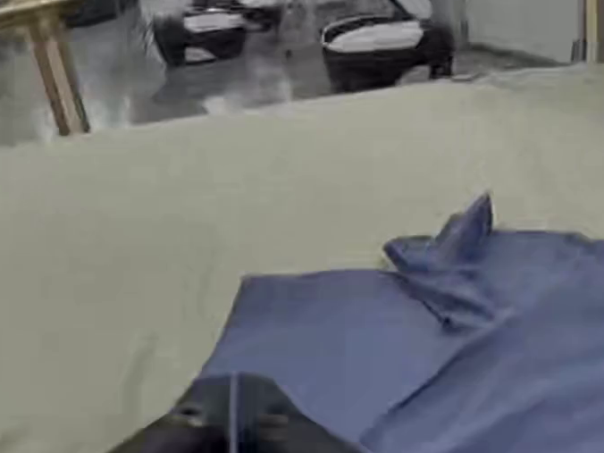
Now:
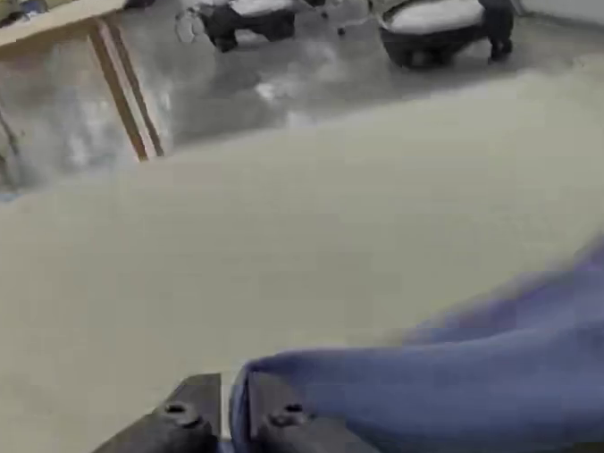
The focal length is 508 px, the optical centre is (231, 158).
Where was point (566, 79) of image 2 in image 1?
[484, 86]
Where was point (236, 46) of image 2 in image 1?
[185, 62]
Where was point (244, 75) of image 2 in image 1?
[189, 88]
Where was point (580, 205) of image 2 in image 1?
[464, 191]
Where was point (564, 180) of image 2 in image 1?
[453, 169]
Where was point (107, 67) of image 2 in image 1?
[43, 61]
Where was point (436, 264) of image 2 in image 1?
[300, 234]
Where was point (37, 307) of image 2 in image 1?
out of view
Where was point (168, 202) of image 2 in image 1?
[66, 175]
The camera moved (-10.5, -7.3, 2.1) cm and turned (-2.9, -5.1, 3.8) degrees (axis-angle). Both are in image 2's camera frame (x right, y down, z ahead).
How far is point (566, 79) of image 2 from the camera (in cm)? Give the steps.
In image 1: (484, 86)
Lens distortion: too large to triangulate
Depth by eye ~ 95.4 cm
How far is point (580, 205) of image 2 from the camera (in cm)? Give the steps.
In image 1: (464, 191)
Lens distortion: too large to triangulate
Depth by eye ~ 57.9 cm
